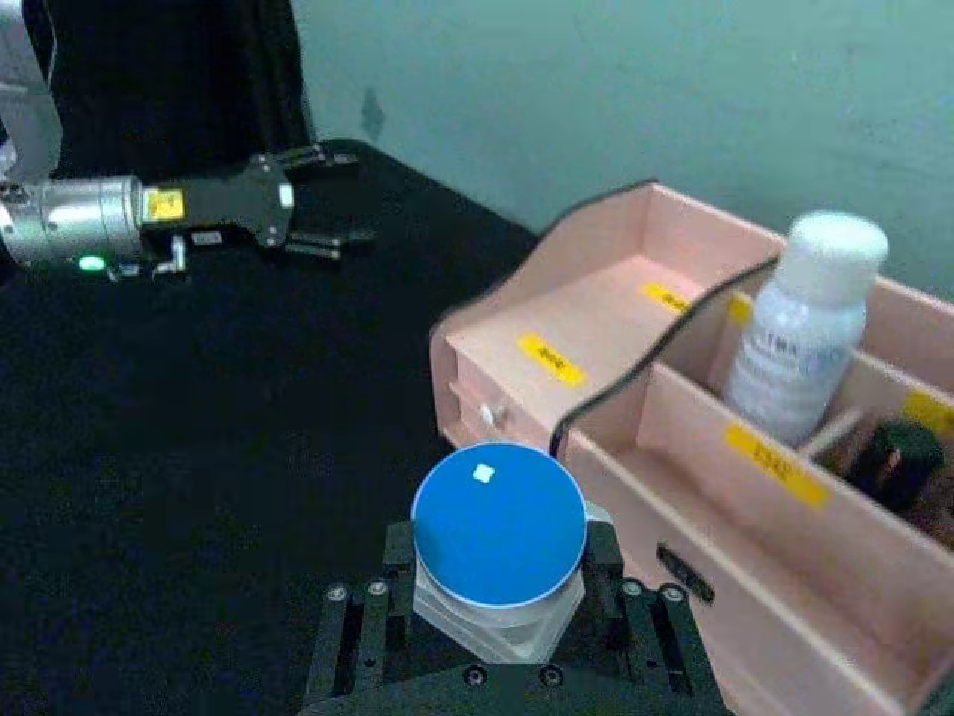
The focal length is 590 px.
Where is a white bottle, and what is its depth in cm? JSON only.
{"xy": [810, 313], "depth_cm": 23.6}
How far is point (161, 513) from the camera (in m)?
0.36
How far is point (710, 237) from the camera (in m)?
0.38
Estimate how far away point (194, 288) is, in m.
0.57
